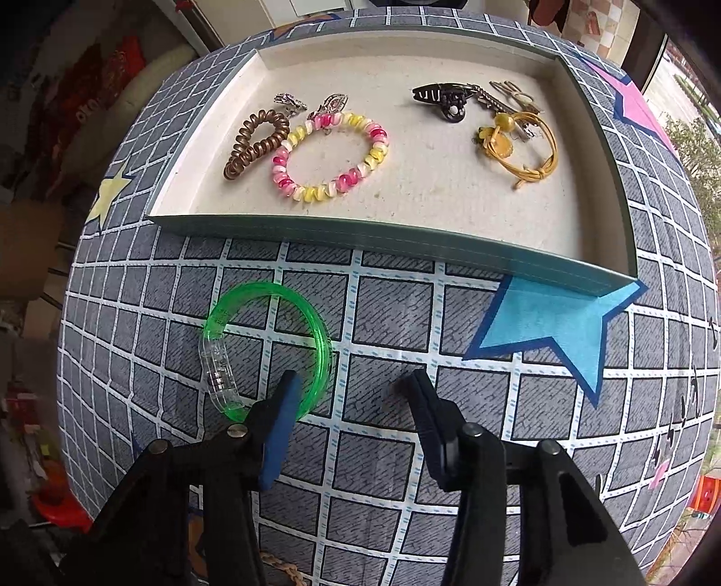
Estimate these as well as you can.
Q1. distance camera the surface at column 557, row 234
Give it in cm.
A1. 12.0 cm.

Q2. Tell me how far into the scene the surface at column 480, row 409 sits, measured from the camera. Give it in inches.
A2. 4.6 in.

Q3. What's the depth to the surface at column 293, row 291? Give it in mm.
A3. 135 mm.

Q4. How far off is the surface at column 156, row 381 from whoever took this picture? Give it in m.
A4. 0.160 m.

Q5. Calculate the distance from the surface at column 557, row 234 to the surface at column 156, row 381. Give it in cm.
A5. 27.7 cm.

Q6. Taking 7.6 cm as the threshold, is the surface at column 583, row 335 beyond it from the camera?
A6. Yes.

